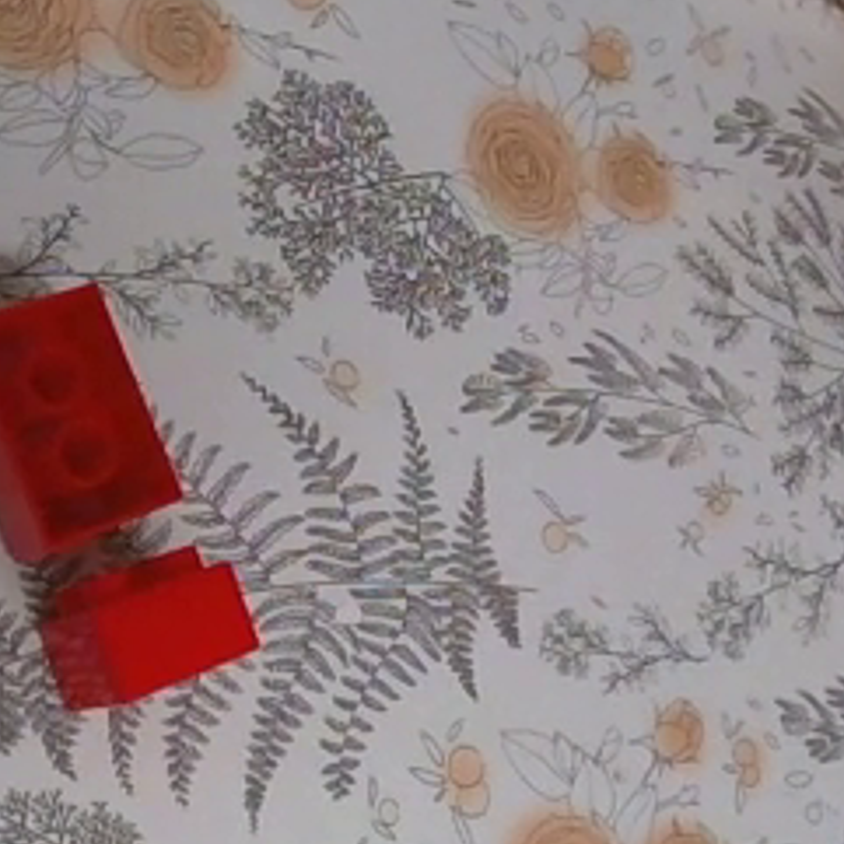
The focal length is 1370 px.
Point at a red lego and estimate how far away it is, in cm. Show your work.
Location: (40, 383)
Edge pixels: (7, 306), (98, 534)
Apparent size = sqrt((98 - 7)^2 + (534 - 306)^2) = 245 px
Actual size ≈ 4.8 cm
Depth = focal length * actual size / apparent size = 1370 * 4.8 / 245 = 26.8 cm
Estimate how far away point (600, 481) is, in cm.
37.5
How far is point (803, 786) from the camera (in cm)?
39.7
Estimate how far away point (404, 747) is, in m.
0.33
